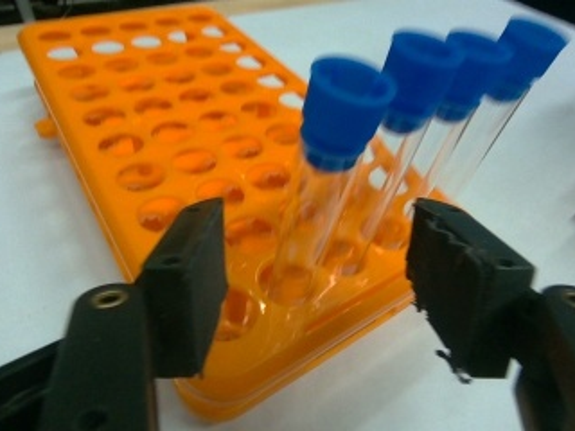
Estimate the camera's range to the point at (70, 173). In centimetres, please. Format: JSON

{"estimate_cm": 21.4}

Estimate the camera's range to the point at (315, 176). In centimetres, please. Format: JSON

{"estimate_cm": 8.4}

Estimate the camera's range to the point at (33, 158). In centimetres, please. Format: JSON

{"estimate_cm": 21.8}

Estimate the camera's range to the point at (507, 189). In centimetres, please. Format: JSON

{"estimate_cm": 25.2}

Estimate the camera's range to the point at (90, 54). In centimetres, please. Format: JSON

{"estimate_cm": 21.1}

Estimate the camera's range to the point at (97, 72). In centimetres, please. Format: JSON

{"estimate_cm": 19.8}

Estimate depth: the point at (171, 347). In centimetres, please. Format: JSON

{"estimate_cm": 7.5}

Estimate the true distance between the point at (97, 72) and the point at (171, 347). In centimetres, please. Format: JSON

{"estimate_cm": 17.5}

